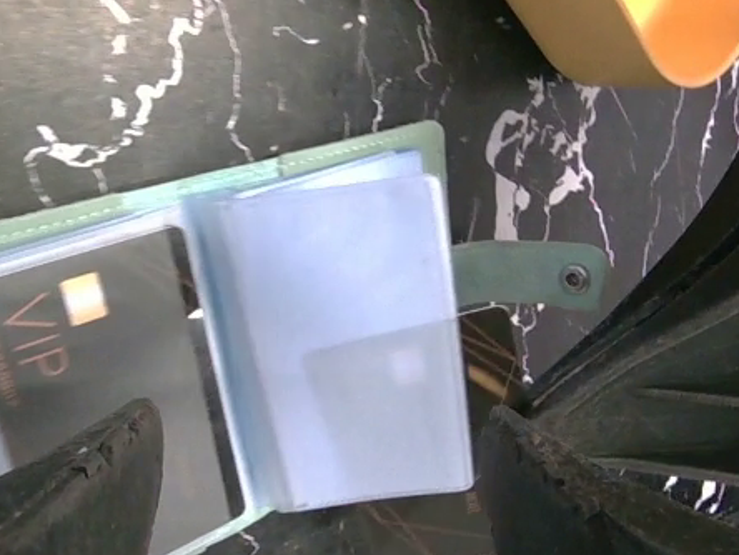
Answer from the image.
How far is the black VIP credit card at column 85, row 329 from where the fingertips are, in metres?
0.059m
